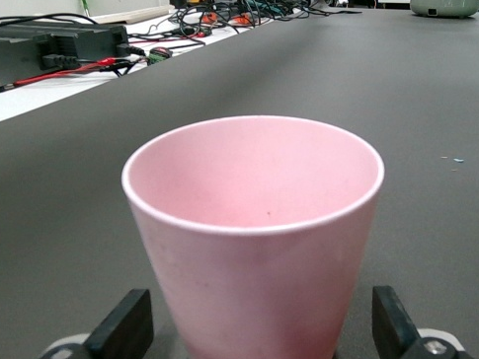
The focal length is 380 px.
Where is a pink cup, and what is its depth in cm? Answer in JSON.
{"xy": [253, 208], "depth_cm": 15.4}
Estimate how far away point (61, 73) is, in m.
0.535
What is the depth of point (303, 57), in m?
0.668
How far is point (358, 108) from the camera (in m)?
0.419
